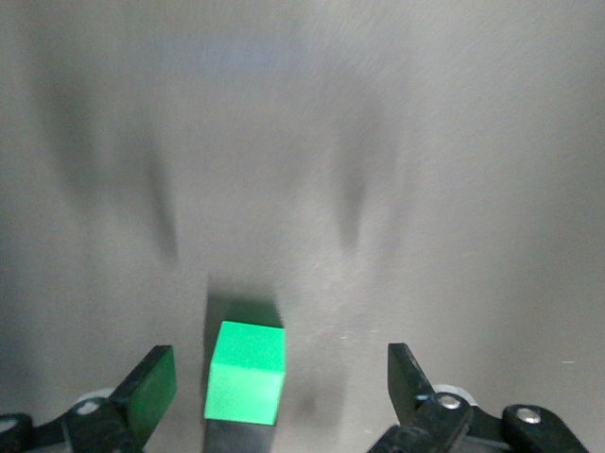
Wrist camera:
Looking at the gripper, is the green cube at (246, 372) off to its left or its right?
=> Left
